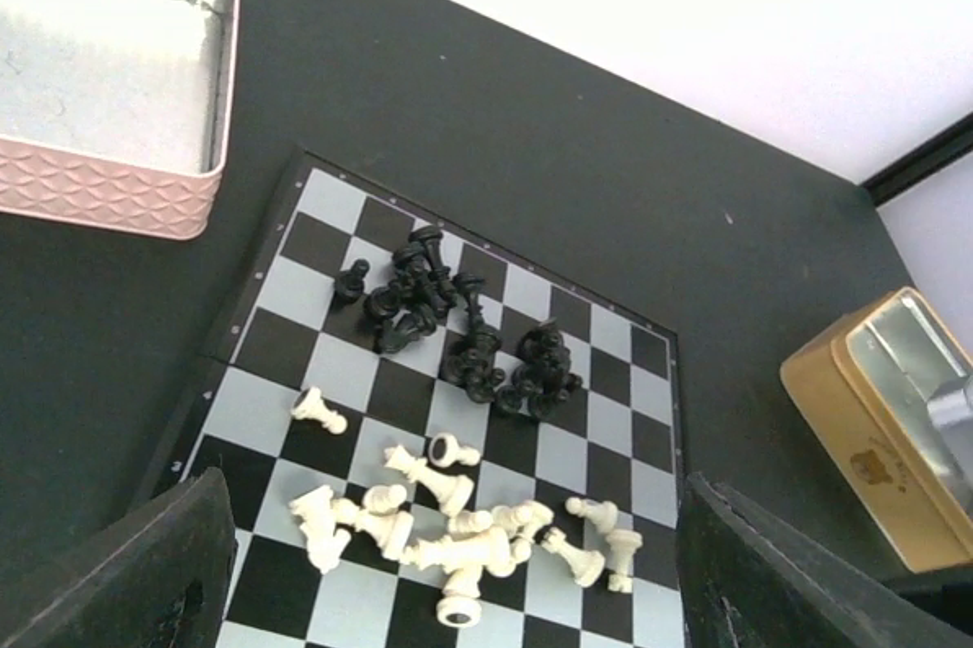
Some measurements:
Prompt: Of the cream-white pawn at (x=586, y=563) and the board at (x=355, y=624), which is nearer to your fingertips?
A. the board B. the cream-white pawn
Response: A.

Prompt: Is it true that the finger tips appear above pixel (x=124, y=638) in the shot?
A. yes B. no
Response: A.

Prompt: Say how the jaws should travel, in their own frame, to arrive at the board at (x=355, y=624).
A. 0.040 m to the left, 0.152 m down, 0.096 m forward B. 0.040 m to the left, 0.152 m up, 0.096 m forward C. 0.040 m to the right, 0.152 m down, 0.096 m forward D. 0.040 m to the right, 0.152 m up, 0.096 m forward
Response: A.

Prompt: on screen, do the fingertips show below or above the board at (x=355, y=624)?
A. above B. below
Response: A.

